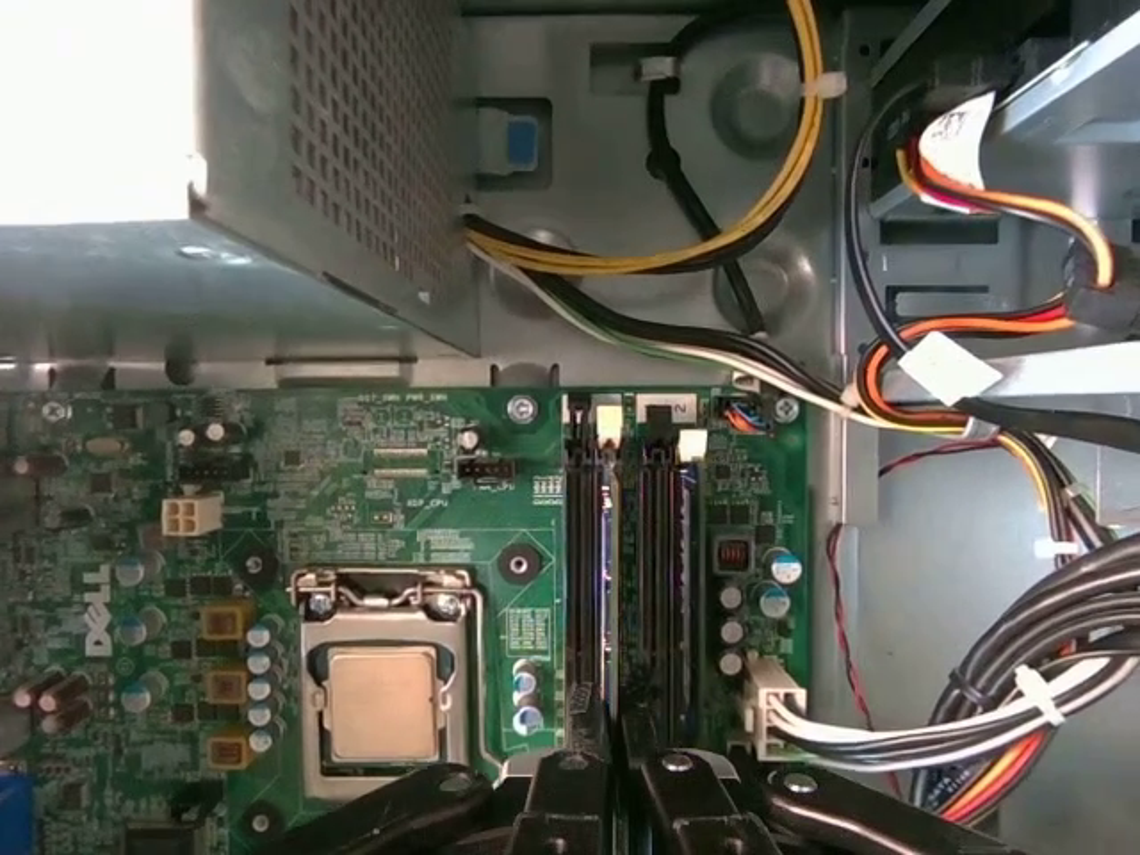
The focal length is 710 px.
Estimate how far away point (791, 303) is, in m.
0.204
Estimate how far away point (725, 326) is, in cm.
20.3
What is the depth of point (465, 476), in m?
0.193
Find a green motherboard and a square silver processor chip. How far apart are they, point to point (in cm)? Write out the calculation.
Green motherboard: at (282, 597), depth ≈ 19.8 cm
Square silver processor chip: at (382, 699), depth ≈ 19.4 cm
Gap across the image ≈ 4.0 cm
Depth gap = 19.8 − 19.4 = 0.4 cm
Distance = √(gap across the image² + depth gap²) = √(4.0² + 0.4²) = 4.0 cm
